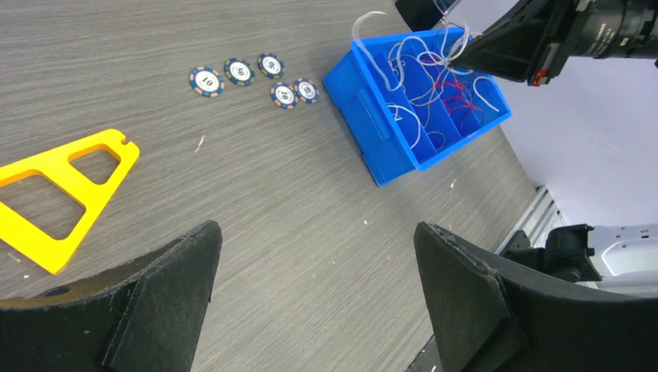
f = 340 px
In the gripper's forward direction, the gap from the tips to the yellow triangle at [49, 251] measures 50 millimetres.
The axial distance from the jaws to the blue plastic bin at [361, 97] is 307 millimetres.
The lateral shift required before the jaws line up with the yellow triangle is 220 millimetres left.
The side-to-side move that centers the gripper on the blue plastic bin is 49 millimetres right.
